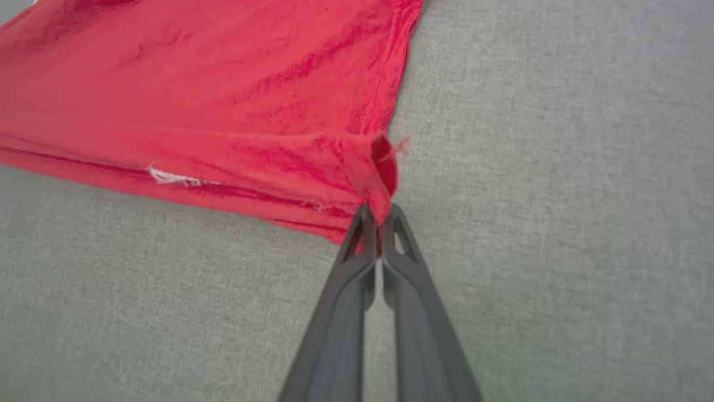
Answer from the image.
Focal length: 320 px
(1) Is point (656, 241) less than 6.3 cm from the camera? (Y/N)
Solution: N.
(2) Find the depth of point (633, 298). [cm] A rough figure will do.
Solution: Estimated at 13 cm.
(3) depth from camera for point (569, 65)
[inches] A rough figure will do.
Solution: It's 7 in away.
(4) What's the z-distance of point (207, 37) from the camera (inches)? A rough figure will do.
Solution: It's about 9 in away.
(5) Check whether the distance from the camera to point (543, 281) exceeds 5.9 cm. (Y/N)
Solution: Y.
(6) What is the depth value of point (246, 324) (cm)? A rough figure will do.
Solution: I'd say 16 cm.
